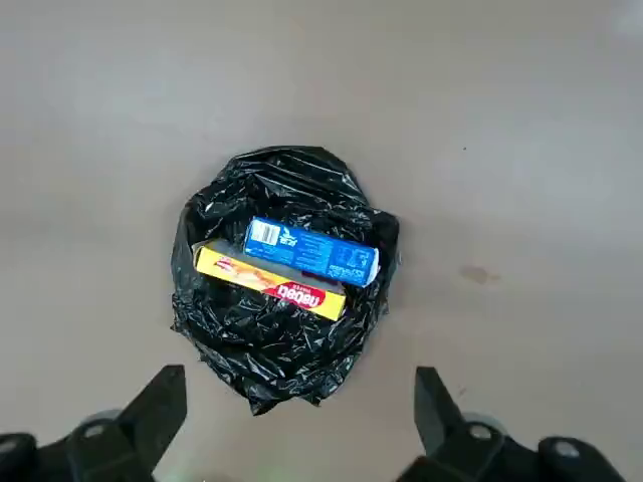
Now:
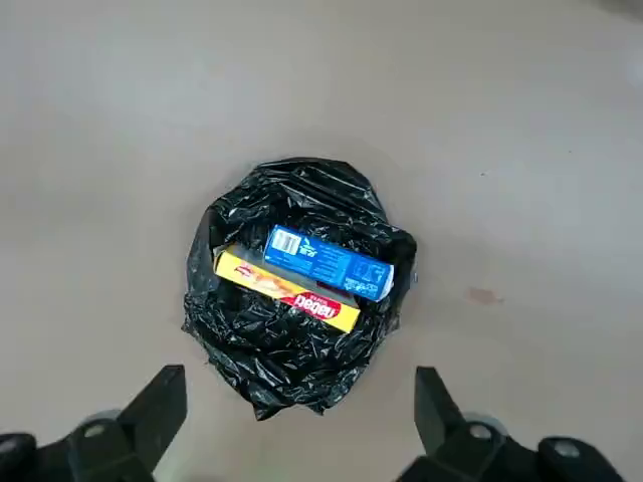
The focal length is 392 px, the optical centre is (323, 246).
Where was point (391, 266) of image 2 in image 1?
[375, 250]
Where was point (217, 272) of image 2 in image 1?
[198, 268]
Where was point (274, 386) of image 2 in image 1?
[268, 379]
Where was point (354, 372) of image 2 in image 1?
[347, 360]
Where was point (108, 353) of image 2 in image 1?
[103, 359]
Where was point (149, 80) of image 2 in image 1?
[117, 82]
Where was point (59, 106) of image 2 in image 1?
[32, 116]
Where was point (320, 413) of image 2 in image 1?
[317, 404]
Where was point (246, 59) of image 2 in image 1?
[212, 52]
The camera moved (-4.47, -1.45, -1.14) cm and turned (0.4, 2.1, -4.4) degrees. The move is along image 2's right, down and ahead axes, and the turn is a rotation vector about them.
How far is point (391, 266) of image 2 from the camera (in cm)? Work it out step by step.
Same point in image 1: (375, 250)
Lens distortion: small
With the camera's turn undone = (375, 250) rotated by (-0.4, -2.1, 4.4) degrees = (360, 256)
Parallax in x = 360 - 391 = -31 px
Pixels from centre = 360 - 323 = 37 px
Depth = (focal length × move right - pixels from centre × move ahead) / parallax = (392 × (-4.47) - 37 × (-1.14)) / (-31) = (-1752.24 - (-42.18)) / (-31) = -1710.06 / (-31) = 55.2 cm
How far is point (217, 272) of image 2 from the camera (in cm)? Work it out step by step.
Same point in image 1: (198, 268)
Lens distortion: small
With the camera's turn undone = (198, 268) rotated by (-0.4, -2.1, 4.4) degrees = (180, 261)
Parallax in x = 180 - 217 = -37 px
Pixels from centre = 180 - 323 = -143 px
Depth = (focal length × move right - pixels from centre × move ahead) / parallax = (392 × (-4.47) - (-143) × (-1.14)) / (-37) = (-1752.24 - 163.02) / (-37) = -1915.26 / (-37) = 51.8 cm
